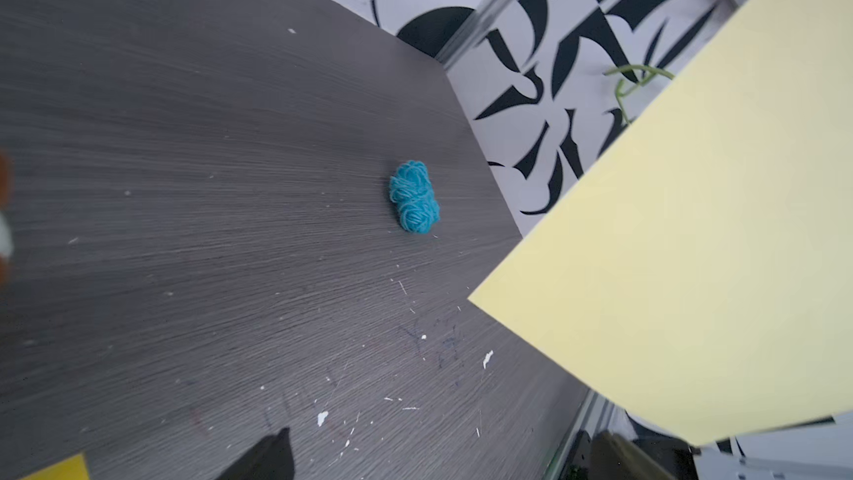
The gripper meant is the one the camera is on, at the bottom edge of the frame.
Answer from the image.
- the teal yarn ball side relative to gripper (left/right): Left.
